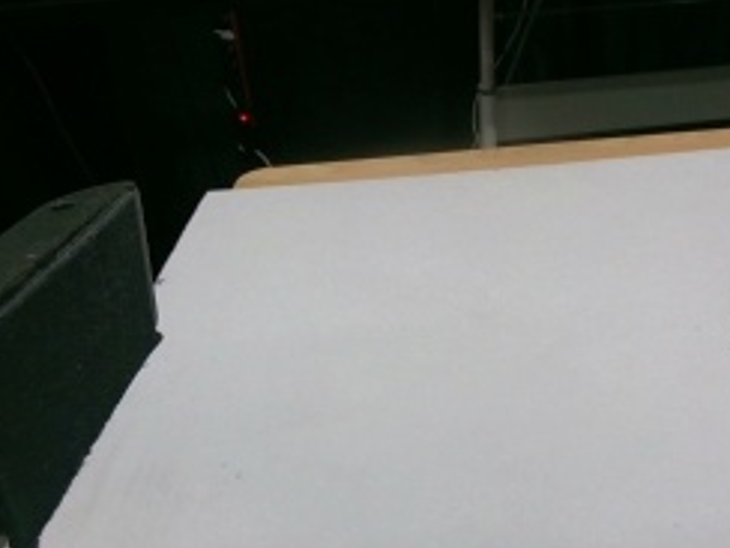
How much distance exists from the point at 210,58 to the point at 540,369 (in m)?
1.41

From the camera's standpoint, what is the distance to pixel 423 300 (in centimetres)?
31.3

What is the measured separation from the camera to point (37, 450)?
7.4cm

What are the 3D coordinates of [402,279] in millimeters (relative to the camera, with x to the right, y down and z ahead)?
(19, 3, 333)

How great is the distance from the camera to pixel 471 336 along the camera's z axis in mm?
283

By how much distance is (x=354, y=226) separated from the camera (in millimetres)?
399

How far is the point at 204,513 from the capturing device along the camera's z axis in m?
0.21

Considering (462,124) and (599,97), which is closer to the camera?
(599,97)

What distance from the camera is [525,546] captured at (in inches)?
7.46

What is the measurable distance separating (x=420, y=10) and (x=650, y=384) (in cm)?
190.8

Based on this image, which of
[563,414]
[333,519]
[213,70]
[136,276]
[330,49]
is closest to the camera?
[136,276]

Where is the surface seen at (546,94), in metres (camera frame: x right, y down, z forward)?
(0.520, -0.516, 1.819)

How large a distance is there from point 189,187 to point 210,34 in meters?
0.35

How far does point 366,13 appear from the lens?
1.97 metres

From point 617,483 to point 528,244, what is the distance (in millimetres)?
171

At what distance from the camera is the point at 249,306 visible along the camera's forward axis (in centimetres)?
32.5

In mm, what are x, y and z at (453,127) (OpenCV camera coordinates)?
(290, -481, 2096)

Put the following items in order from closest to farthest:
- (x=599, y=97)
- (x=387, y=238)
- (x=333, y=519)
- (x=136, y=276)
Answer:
1. (x=136, y=276)
2. (x=333, y=519)
3. (x=387, y=238)
4. (x=599, y=97)

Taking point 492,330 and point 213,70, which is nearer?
point 492,330

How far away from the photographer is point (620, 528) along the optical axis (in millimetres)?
190

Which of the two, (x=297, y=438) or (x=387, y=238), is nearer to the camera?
(x=297, y=438)

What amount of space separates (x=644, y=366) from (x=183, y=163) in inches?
52.61

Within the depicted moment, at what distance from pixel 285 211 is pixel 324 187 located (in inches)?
1.84
